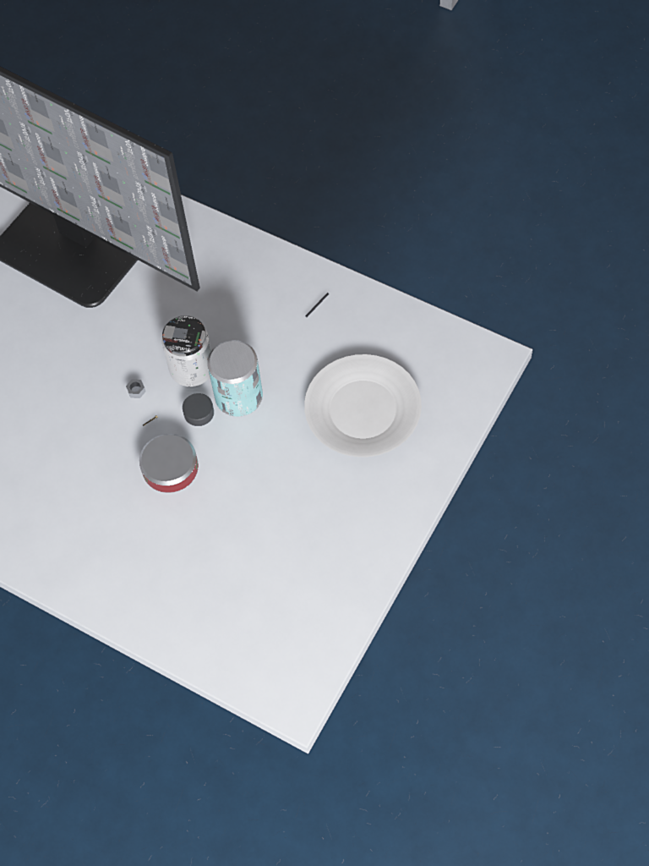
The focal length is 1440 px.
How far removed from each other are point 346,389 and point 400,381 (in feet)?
0.278

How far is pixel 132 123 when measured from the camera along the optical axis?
366.4 cm

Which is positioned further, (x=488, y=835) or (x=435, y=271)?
(x=435, y=271)

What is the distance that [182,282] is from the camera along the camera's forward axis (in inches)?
86.98

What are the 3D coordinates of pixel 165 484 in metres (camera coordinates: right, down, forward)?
(-0.233, 0.075, 2.106)

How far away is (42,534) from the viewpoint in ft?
6.927

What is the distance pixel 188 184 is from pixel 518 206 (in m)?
0.816

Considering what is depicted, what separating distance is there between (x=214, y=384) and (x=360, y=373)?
0.768ft

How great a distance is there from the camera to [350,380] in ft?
7.238

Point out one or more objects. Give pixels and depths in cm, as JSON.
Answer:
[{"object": "plate", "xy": [362, 405], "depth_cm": 218.7}, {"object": "jar", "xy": [187, 350], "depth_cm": 212.7}]

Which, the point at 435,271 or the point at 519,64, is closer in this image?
the point at 435,271

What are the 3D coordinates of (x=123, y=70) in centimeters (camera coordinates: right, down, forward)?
(-52.3, -94.3, 374.8)

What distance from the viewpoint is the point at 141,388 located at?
220.4 cm

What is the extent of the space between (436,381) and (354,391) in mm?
127

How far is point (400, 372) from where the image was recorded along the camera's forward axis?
2.197 meters

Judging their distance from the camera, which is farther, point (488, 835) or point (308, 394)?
point (488, 835)

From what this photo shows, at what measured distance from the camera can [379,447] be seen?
2141 millimetres

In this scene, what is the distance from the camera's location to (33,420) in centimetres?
220.1
